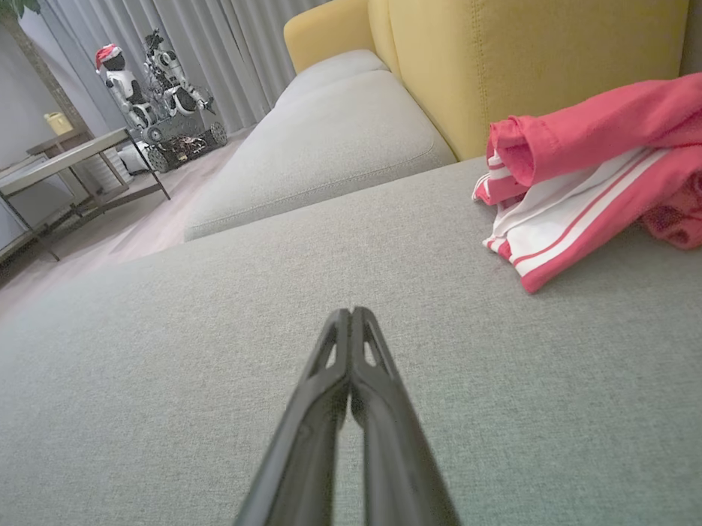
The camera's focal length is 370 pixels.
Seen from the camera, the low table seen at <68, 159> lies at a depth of 192 cm.
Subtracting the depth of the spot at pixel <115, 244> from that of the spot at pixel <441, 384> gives -173 cm.
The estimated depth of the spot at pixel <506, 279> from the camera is 26 cm.
